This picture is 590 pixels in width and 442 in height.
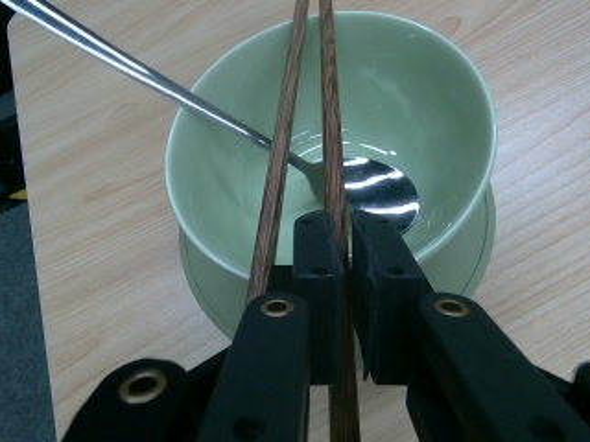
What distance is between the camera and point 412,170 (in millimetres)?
188

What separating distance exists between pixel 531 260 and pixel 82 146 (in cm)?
27.2

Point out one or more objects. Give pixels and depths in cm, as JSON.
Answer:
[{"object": "metal spoon", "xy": [362, 185], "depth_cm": 17.6}, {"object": "pale green bowl", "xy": [424, 102], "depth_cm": 17.0}]

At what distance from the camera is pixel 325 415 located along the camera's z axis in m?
0.169

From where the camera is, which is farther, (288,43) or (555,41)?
(555,41)

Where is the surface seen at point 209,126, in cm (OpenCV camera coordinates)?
(-3.7, -4.1, 17.3)

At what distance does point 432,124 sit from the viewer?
0.562 feet

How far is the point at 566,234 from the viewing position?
0.588ft

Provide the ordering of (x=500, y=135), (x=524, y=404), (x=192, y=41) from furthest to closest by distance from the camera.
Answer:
(x=192, y=41), (x=500, y=135), (x=524, y=404)

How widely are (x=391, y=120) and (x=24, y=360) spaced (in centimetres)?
105.1

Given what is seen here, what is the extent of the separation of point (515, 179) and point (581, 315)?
0.225ft

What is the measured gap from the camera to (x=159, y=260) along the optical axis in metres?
0.217

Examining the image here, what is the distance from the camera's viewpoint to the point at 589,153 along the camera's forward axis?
0.193 m

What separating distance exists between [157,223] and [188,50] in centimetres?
13.6

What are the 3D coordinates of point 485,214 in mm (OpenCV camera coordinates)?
(90, -3, 187)

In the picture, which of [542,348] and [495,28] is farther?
[495,28]

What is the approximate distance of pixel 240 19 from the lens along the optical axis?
289 millimetres

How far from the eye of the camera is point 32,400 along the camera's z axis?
2.861 ft
